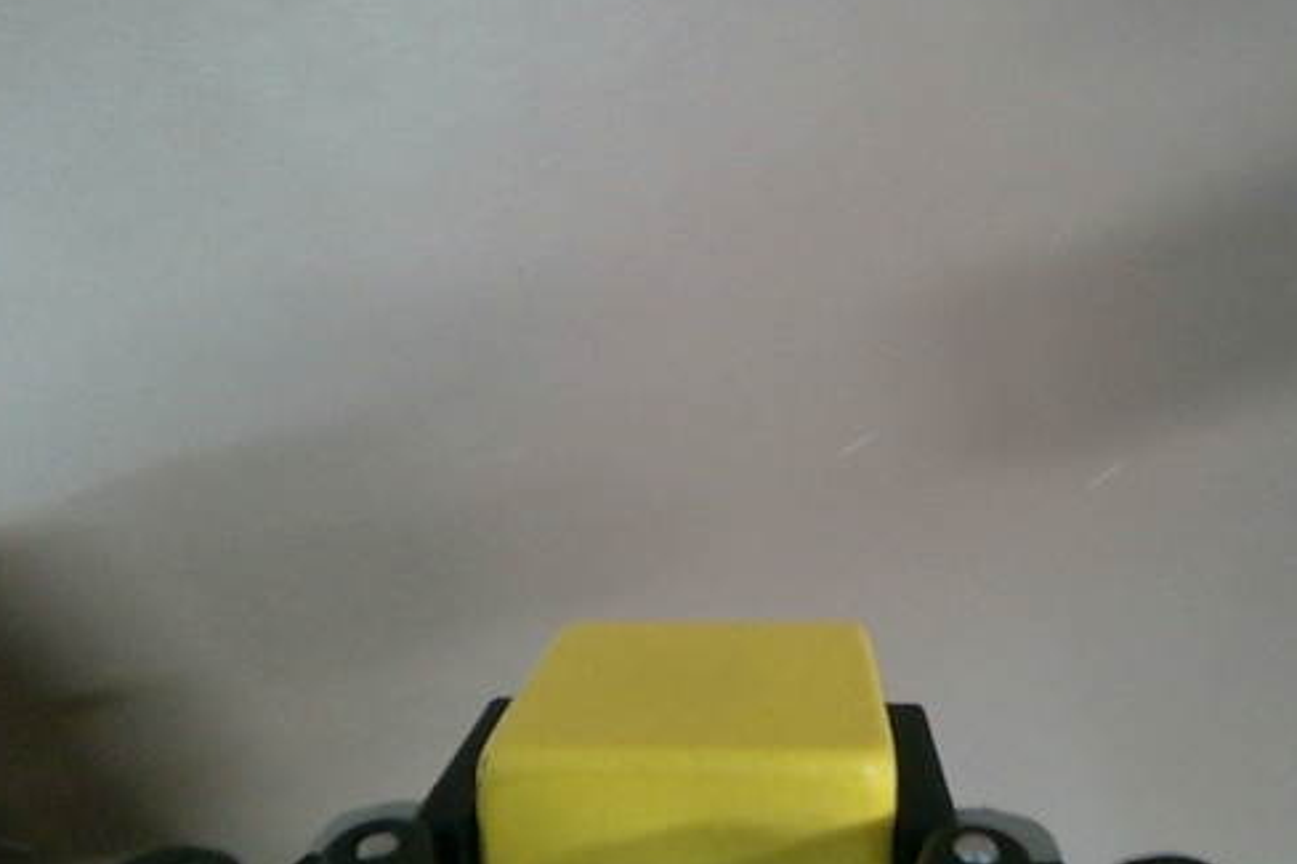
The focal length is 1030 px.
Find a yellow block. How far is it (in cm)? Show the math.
Location: (687, 780)
Edge pixels: (482, 822), (891, 822)
Size in pixels = 891 - 482 = 409 px
Physical size ~ 4.9 cm
Distance = focal length * physical size / size in pixels = 1030 * 4.9 / 409 = 12.3 cm
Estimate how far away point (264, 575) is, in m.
0.43
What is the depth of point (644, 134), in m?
0.34
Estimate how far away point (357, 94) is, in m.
0.34
